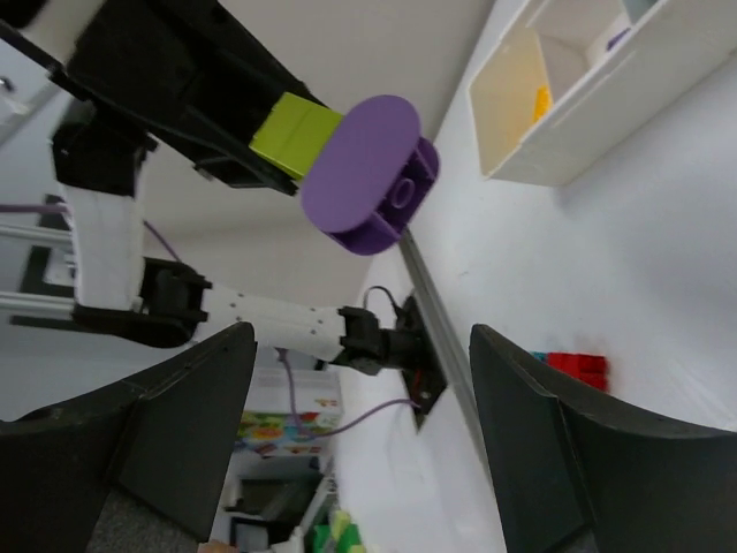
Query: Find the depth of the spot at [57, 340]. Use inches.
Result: That's 70.2 in.
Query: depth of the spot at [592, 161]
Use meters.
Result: Somewhere near 0.443 m.
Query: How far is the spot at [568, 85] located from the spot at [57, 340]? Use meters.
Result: They're about 2.041 m apart.
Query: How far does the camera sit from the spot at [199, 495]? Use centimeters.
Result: That's 10.4 cm.
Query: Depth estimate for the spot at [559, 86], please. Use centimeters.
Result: It's about 43.0 cm away.
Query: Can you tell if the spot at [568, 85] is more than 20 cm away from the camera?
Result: Yep
